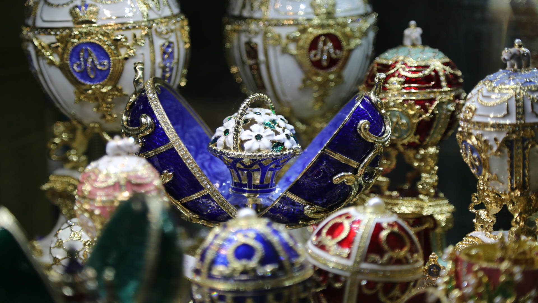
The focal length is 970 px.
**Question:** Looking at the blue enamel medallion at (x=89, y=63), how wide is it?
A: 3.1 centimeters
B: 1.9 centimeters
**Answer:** B

